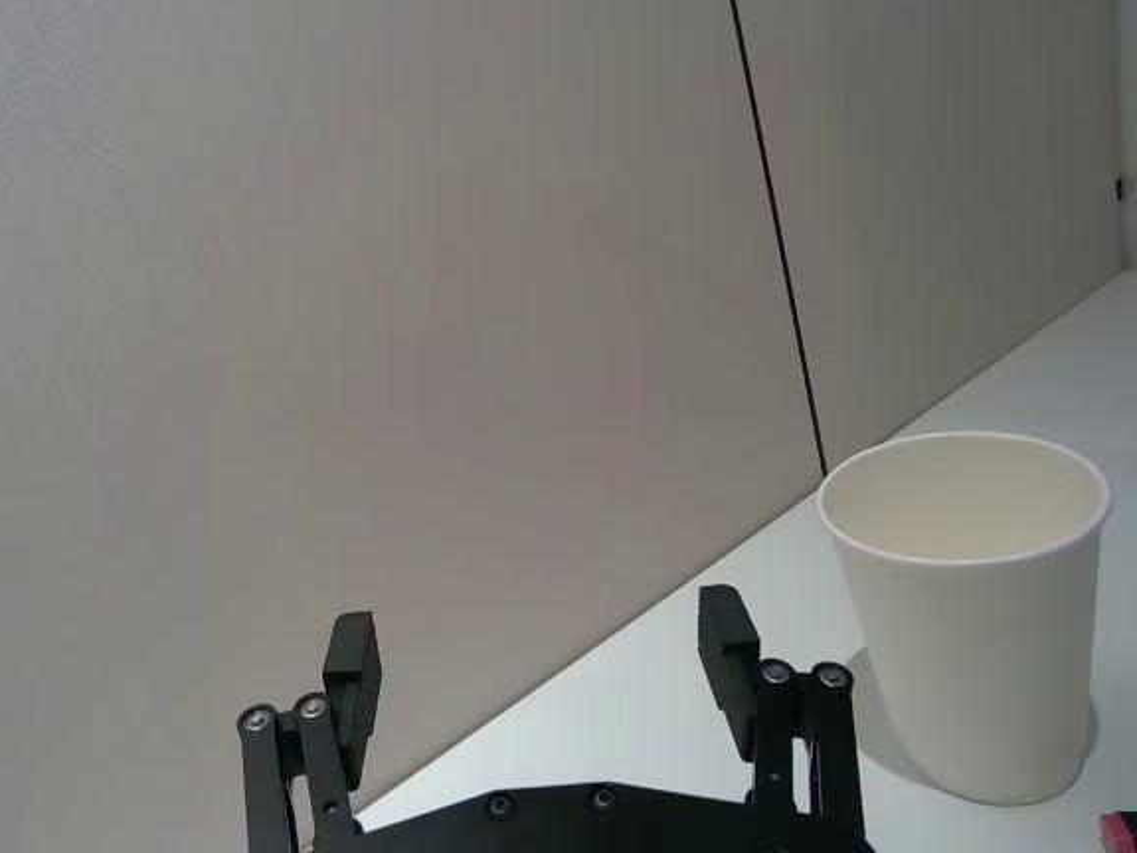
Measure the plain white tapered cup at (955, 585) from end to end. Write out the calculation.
Actual size ~ 13.3 cm
Endpoints: (937, 783), (970, 433)
Apparent size = sqrt((970 - 937)**2 + (783 - 433)**2) = 352 px
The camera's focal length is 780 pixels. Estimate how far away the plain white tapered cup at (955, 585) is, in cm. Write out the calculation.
Depth = focal length * actual size / apparent size = 780 * 13.3 / 352 = 29.5 cm
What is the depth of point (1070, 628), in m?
0.250
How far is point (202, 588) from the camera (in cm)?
32.0
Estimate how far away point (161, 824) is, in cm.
32.0
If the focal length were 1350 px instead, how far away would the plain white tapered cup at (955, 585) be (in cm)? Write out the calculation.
Depth = focal length * actual size / apparent size = 1350 * 13.3 / 352 = 51.0 cm
